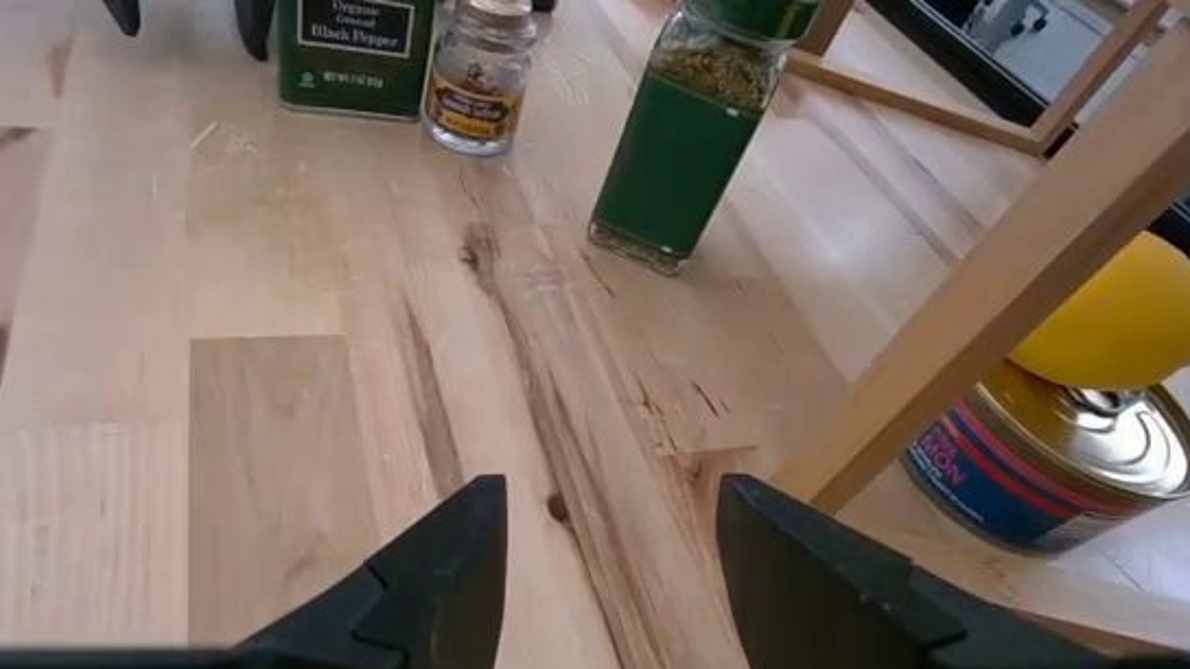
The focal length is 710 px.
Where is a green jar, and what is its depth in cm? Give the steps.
Location: (722, 44)
Opposite edges: (640, 88), (747, 142)
Size in pixels = √((747 - 640)² + (142 - 88)²) = 120 px
Real size ≈ 4.1 cm
Distance from the camera = focal length · real size / size in pixels = 710 · 4.1 / 120 = 24.3 cm
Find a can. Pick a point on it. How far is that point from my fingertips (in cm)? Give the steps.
Where the fingertips would meet: at (619, 513), depth ≈ 10.9 cm
Can: at (1048, 460), depth ≈ 20.6 cm
Forward = object depth - fingertip depth = 20.6 - 10.9 = 9.7 cm
Right of the fingertips ≈ 13.6 cm
Down from the fingertips ≈ 0.1 cm
Distance = √(forward² + right² + down²) = √(9.7² + 13.6² + 0.1²) = 16.7 cm
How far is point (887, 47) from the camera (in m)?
0.559
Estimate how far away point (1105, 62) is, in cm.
44.1
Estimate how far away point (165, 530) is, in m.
0.169
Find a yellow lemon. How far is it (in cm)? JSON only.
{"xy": [1127, 331], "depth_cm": 20.7}
